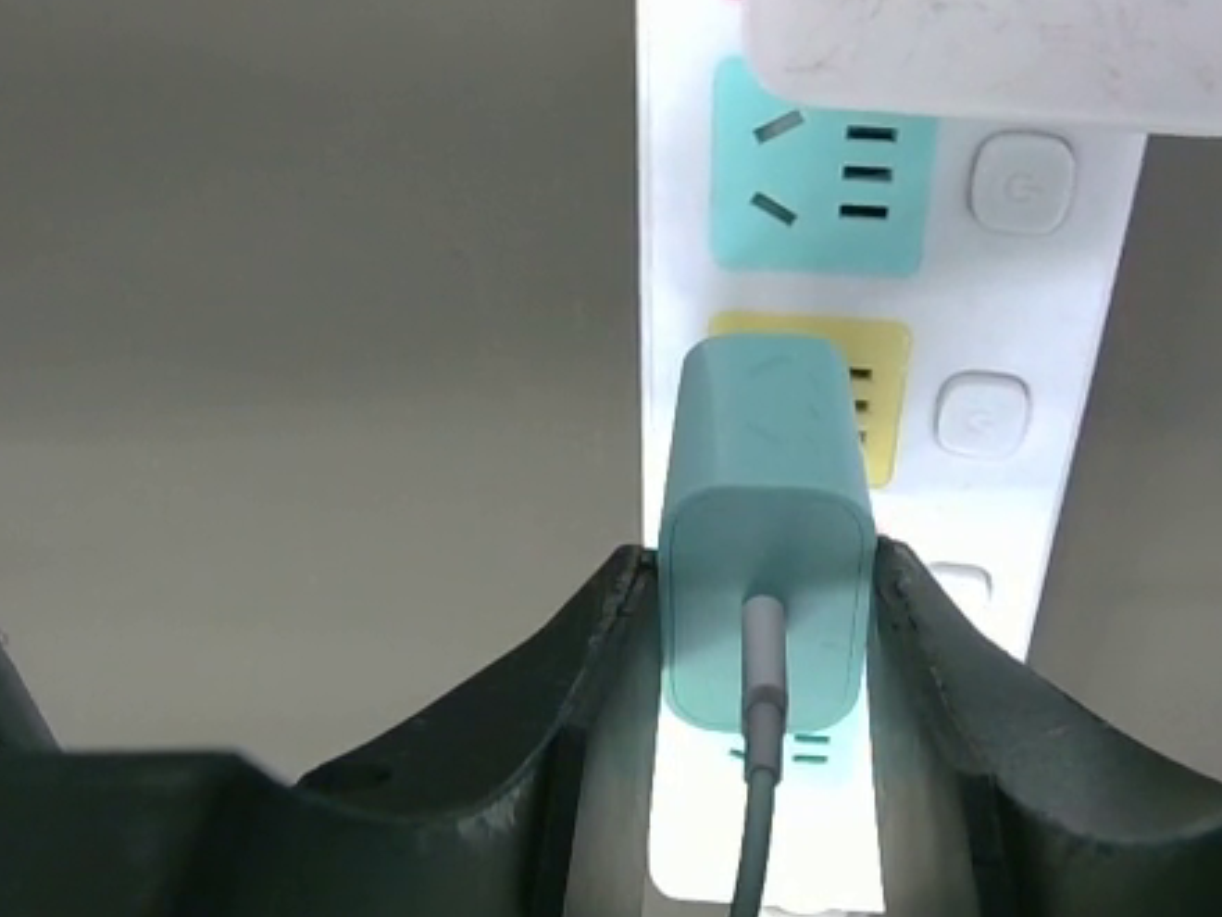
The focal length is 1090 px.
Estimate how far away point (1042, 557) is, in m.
0.21
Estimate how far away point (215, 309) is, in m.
0.22
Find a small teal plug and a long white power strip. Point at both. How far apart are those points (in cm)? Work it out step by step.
Small teal plug: at (770, 504), depth ≈ 13.2 cm
Long white power strip: at (942, 245), depth ≈ 17.4 cm
Difference across the image ≈ 4.8 cm
Depth difference = 17.4 - 13.2 = 4.2 cm
Distance = sqrt(difference across the image^2 + depth difference^2) = sqrt(4.8^2 + 4.2^2) = 6.4 cm
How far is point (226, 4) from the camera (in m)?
0.19
